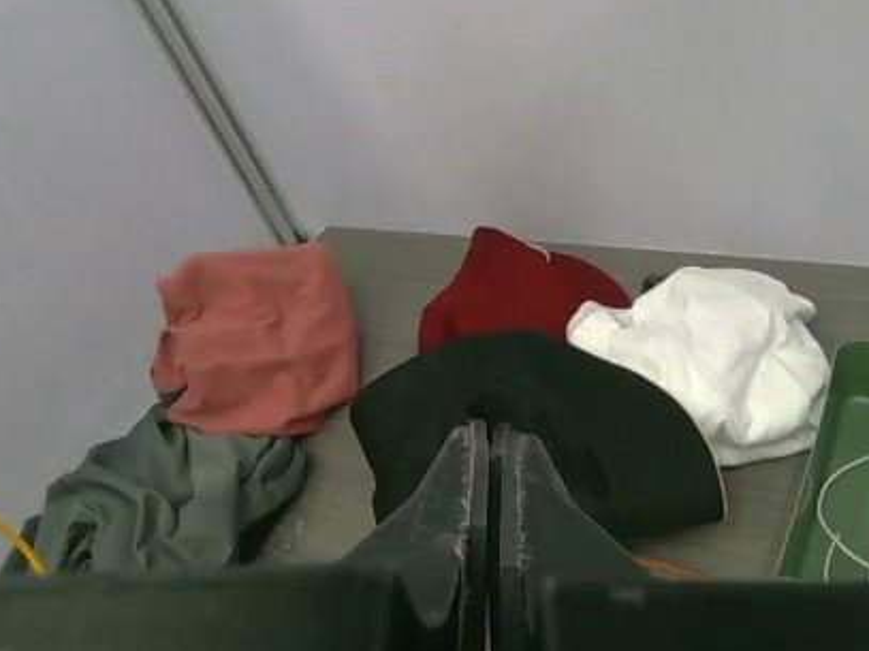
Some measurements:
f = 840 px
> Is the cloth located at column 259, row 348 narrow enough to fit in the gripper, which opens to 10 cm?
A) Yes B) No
B
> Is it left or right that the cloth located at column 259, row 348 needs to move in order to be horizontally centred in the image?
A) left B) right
B
